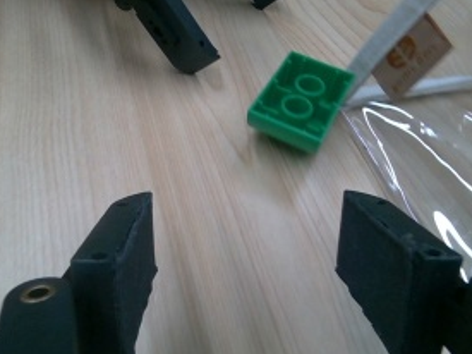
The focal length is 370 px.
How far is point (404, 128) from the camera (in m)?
0.18
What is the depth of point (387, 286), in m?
0.08
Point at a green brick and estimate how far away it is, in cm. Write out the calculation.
Location: (296, 107)
Endpoints: (268, 83), (334, 116)
Apparent size = √((334 − 268)² + (116 − 83)²) = 74 px
Actual size ≈ 3.1 cm
Depth = focal length × actual size ÷ apparent size = 370 × 3.1 ÷ 74 = 15.5 cm
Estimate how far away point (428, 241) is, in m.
0.07
